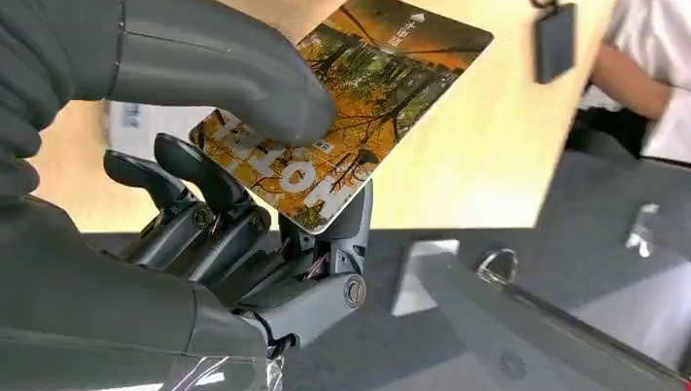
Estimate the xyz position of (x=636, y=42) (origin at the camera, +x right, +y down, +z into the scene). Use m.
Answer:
(0.516, -0.273, 0.763)

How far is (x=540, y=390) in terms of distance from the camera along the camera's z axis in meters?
1.293

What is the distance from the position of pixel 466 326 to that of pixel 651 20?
1086 mm

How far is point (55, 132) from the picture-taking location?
0.703ft

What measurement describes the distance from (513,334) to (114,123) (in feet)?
4.619

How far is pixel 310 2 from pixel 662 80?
2.524 ft

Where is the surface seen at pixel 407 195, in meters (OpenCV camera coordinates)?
(0.060, 0.000, 0.409)

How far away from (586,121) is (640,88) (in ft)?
0.780

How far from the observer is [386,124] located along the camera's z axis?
120 mm

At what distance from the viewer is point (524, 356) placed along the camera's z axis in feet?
4.367

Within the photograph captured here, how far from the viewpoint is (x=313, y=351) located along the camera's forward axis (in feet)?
4.888

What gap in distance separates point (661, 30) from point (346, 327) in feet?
4.105

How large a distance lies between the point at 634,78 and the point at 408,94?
2.706 ft

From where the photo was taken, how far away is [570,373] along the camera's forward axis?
1.224 meters

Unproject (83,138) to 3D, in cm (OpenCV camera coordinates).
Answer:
(-14.5, -3.1, 22.5)

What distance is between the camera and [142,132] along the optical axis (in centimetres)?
22.3

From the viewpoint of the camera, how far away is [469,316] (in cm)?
149.3

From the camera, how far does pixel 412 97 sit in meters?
0.123
